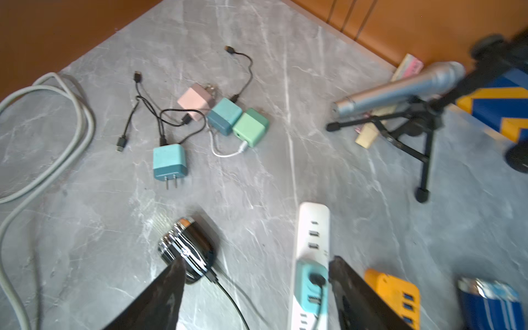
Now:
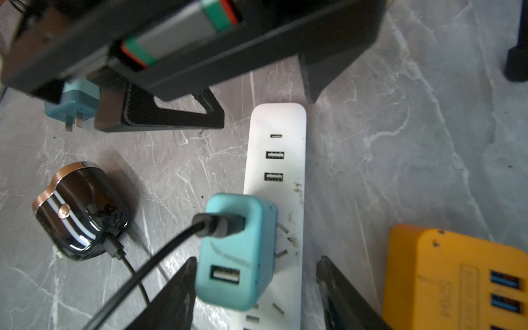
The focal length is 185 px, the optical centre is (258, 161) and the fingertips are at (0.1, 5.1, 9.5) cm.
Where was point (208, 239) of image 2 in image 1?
[305, 284]
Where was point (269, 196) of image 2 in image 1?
[312, 257]
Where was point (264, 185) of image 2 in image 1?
[309, 250]
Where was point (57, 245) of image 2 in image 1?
[178, 274]
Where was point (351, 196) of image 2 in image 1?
[346, 252]
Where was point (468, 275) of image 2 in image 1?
[395, 294]
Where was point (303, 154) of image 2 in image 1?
[328, 234]
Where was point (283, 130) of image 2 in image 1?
[318, 220]
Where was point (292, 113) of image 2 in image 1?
[322, 210]
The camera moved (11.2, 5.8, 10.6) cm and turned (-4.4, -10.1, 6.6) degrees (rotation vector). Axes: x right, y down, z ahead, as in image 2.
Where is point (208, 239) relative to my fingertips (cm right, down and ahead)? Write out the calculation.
Match in image 1: (305, 284)
Lens distortion: small
Corrected for the turn = (305, 284) rotated by (4.4, 10.1, -6.6) degrees = (352, 264)
Disparity in x = 352 - 208 = 144 px
Pixels from centre = 352 - 258 = 94 px
Depth = (focal length · move right - pixels from centre · move ahead) / disparity = (185 · 11.2 - 94 · 10.6) / 144 = (2072 - 996.4) / 144 = 1075.6 / 144 = 7.5 cm
Right of the camera ≈ -2.0 cm
Down from the camera ≈ 2.9 cm
Offset = (right, down, depth) - fingertips = (-2.0, 2.9, 7.5) - (0.1, 5.1, 9.5) = (-2.1, -2.2, -2.0) cm
Between the fingers? no
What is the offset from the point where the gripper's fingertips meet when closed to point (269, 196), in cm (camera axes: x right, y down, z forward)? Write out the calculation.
Match in image 1: (312, 257)
Lens distortion: small
Corrected for the turn = (312, 257) rotated by (4.4, 10.1, -6.6) degrees = (358, 237)
Disparity in x = 358 - 269 = 89 px
Pixels from centre = 358 - 258 = 100 px
Depth = (focal length · move right - pixels from centre · move ahead) / disparity = (185 · 11.2 - 100 · 10.6) / 89 = (2072 - 1060) / 89 = 1012 / 89 = 11.4 cm
Right of the camera = (x - centre x) · depth / focal length = (269 - 258) · 11.4 / 185 = 0.7 cm
Down from the camera = (y - centre y) · depth / focal length = (196 - 161) · 11.4 / 185 = 2.2 cm
Offset = (right, down, depth) - fingertips = (0.7, 2.2, 11.4) - (0.1, 5.1, 9.5) = (0.6, -2.9, 1.9) cm
Between the fingers? no
